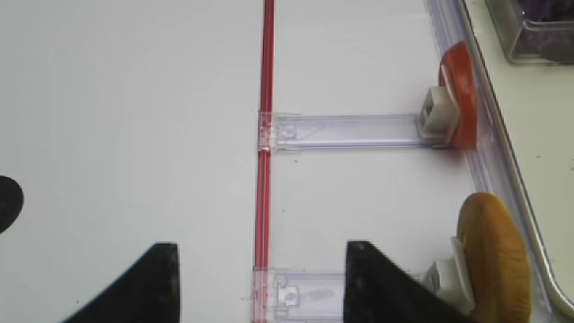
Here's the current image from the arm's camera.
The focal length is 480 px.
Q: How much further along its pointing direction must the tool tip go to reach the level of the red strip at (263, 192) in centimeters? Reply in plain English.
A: 24.2 cm in the pointing direction.
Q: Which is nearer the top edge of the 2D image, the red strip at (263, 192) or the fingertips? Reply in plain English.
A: The red strip at (263, 192) is nearer the top of the 2D image than the fingertips.
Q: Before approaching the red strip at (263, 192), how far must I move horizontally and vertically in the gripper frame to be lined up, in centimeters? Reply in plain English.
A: You'd move 0.5 cm to the right and 8.9 cm down.
